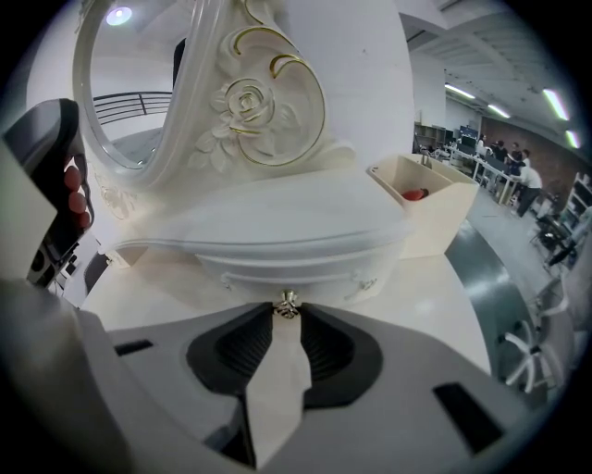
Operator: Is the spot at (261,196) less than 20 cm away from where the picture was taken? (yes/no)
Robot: yes
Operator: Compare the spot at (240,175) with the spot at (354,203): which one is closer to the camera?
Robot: the spot at (354,203)
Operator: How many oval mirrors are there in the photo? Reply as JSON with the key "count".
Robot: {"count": 1}
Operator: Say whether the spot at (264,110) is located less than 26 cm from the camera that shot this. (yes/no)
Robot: yes
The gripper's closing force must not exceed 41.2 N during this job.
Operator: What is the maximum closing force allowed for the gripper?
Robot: The maximum closing force allowed is 41.2 N.
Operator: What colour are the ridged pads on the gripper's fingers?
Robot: Black
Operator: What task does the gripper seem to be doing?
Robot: It seems to be reaching for the small knob on the front of the dressing table to open its drawer.
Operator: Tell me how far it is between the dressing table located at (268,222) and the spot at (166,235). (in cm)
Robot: approximately 12.6 cm
